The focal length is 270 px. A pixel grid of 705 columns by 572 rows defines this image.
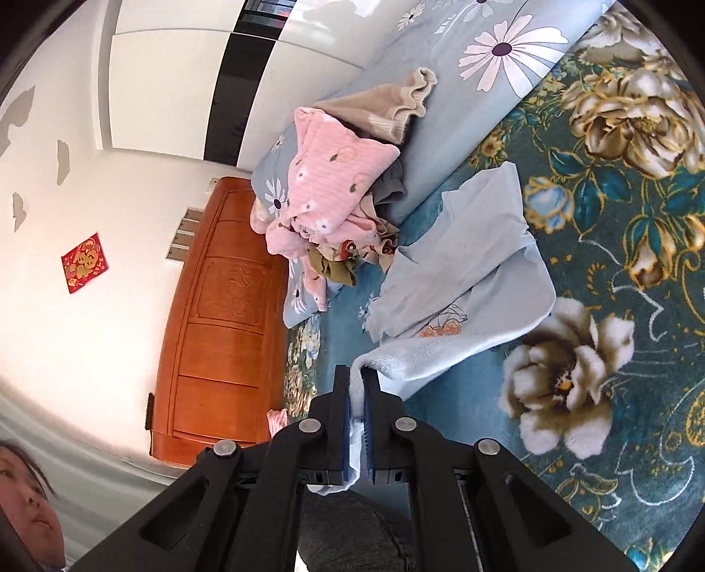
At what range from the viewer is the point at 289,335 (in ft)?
4.213

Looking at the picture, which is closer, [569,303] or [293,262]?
[569,303]

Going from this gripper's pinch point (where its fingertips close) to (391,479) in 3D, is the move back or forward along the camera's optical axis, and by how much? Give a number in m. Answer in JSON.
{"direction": "back", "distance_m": 0.058}

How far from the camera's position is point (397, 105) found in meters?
0.506

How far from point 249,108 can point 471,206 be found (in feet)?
6.032

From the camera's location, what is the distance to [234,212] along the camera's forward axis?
5.120 feet

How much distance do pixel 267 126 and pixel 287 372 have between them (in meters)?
1.645

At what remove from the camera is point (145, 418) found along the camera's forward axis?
3.239 feet

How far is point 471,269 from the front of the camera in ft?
1.077

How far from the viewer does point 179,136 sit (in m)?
1.479

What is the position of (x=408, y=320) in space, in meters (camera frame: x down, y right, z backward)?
(0.031, 0.095, -0.452)

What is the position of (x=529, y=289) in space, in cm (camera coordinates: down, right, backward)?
(-1.5, 19.6, -25.3)

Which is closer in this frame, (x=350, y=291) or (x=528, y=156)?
(x=528, y=156)

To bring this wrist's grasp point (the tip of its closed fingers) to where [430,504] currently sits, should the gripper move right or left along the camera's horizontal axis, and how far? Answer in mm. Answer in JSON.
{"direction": "right", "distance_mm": 18}

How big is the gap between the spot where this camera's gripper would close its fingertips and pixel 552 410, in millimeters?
223

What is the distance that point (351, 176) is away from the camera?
457mm

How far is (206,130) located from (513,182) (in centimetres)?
211.1

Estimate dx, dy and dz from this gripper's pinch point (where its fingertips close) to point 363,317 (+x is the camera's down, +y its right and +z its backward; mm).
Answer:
(-1, 27, -524)

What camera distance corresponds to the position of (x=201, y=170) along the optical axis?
5.605 ft

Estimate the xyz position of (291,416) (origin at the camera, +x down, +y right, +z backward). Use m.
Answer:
(0.473, -0.254, -1.040)

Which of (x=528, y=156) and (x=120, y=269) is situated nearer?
(x=528, y=156)

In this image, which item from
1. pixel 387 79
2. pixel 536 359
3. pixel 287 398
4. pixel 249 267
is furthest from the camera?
pixel 249 267

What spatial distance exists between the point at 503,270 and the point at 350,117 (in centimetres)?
43.7

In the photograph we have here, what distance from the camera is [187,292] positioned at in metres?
1.248

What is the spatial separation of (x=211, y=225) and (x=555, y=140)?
1.700 metres

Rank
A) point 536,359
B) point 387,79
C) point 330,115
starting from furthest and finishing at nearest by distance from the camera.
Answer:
point 387,79 > point 330,115 > point 536,359

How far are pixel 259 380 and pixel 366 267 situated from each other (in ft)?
2.780
